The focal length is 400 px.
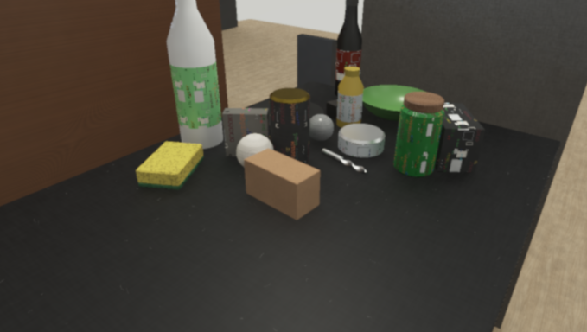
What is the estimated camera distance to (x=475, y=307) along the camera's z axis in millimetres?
418

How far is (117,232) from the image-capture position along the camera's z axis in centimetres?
53.8

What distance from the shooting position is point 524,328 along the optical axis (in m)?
1.370

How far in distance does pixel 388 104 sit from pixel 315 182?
0.452m

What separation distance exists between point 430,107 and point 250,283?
0.359m

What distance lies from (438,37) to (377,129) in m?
0.546

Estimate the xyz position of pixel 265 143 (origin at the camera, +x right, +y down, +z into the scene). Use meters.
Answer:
(-0.044, -0.036, 0.646)

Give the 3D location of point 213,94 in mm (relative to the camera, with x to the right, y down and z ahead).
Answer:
(-139, -126, 712)

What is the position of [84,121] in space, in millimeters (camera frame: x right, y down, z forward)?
(-510, -110, 1017)

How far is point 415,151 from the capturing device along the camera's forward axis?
24.47 inches

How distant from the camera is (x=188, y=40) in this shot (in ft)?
2.135

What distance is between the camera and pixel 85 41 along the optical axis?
958mm

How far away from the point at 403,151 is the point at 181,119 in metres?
0.392

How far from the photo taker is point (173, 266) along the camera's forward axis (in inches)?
18.95

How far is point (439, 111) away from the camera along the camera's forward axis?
1.950 ft

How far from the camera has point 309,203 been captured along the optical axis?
1.852 feet

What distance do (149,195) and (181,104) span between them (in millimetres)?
180
